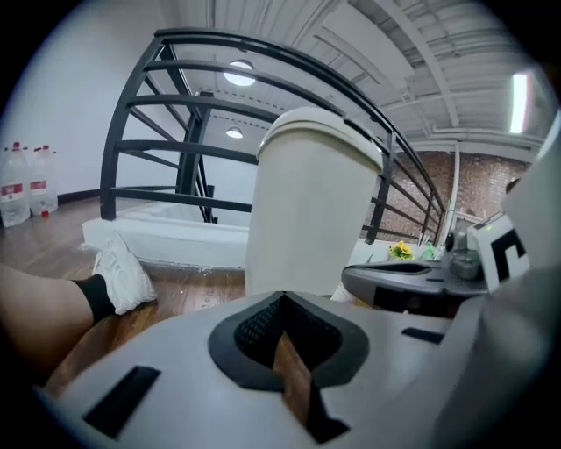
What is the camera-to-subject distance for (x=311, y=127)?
135 millimetres

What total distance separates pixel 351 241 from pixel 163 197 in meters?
0.57

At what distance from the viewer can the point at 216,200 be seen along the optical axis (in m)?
0.43

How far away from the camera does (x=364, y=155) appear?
0.533 feet

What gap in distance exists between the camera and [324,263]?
0.21 meters

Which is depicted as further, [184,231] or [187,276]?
[184,231]

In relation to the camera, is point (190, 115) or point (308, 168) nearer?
point (308, 168)

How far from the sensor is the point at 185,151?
356 millimetres

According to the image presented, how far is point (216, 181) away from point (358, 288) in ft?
11.12

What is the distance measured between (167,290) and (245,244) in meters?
0.27

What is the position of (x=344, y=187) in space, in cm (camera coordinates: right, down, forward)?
(8.8, -5.5, 17.3)

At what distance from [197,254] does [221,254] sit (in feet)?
0.26

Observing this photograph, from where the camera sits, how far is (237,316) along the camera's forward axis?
64 millimetres

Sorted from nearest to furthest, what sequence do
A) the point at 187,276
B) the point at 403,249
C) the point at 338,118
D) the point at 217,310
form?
the point at 217,310 < the point at 338,118 < the point at 187,276 < the point at 403,249

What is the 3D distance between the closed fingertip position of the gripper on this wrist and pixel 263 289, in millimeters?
131

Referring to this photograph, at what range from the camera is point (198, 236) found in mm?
408

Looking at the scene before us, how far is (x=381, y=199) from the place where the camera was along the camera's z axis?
2.377 feet

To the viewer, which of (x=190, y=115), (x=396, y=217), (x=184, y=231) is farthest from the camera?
(x=396, y=217)

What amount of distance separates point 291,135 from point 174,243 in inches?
17.67

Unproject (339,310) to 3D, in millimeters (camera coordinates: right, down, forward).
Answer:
(36, 52, 70)

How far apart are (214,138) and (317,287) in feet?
15.05

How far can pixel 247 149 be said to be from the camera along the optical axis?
11.620 ft

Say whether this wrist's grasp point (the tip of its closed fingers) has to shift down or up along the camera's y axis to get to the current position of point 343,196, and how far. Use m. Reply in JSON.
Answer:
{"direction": "up", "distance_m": 0.096}

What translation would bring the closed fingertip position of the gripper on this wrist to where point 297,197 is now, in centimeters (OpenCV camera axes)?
(1.2, -9.0, 5.6)

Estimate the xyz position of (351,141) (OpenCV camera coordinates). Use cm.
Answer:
(9.0, -11.1, 14.4)

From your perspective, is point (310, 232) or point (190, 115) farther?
point (190, 115)

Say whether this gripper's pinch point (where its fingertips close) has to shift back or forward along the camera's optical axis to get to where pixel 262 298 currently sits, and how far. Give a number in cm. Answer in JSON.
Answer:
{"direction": "back", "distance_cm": 1.9}
